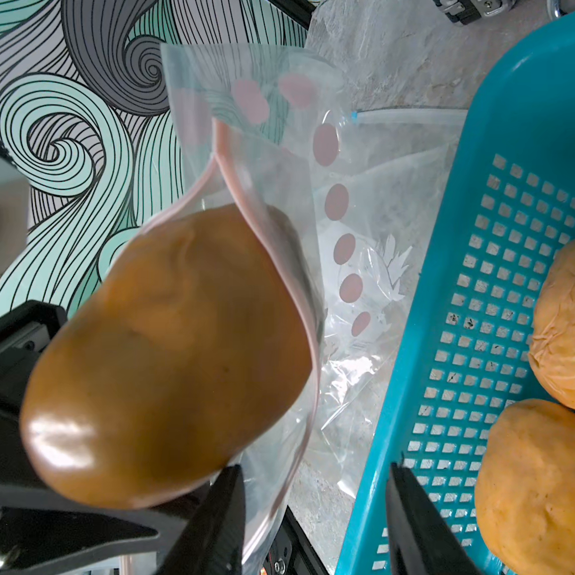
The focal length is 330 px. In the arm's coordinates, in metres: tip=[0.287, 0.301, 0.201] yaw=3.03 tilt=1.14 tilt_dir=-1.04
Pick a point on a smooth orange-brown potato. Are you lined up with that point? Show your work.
Smooth orange-brown potato: at (166, 356)
Spot straight below the gripper: (532, 463)
Offset right in the picture ≈ -0.003 m
Offset up in the picture ≈ 0.029 m
Picture right, in the arm's axes = (cos(yaw), sin(yaw)) = (cos(3.03), sin(3.03)) = (-0.994, 0.111)
Picture up, in the arm's axes = (-sin(yaw), cos(yaw)) = (-0.111, -0.994)
Move = offset right · picture right + offset up · picture up = -0.003 · (-0.994, 0.111) + 0.029 · (-0.111, -0.994) = (0.000, -0.029) m
Target = tip + move = (0.287, 0.301) + (0.000, -0.029) = (0.287, 0.272) m
Length of the move = √(0.000² + (-0.029)²) = 0.029 m
Lined up (within 0.02 m)? 0.029 ≥ 0.02, so no
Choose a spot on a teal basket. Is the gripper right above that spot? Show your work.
Teal basket: at (519, 128)
Spot straight below the gripper: (532, 463)
Offset right in the picture ≈ 0.036 m (as if seen from straight overhead; perspective puts the point's pixel left of the landing spot)
Offset up in the picture ≈ 0.163 m
Picture right, in the arm's axes = (cos(yaw), sin(yaw)) = (cos(3.03), sin(3.03)) = (-0.994, 0.111)
Picture up, in the arm's axes = (-sin(yaw), cos(yaw)) = (-0.111, -0.994)
Move = offset right · picture right + offset up · picture up = 0.036 · (-0.994, 0.111) + 0.163 · (-0.111, -0.994) = (-0.054, -0.158) m
Target = tip + move = (0.287, 0.301) + (-0.054, -0.158) = (0.233, 0.143) m
Length of the move = √((-0.054)² + (-0.158)²) = 0.167 m
Lined up (within 0.02 m)? 0.167 ≥ 0.02, so no
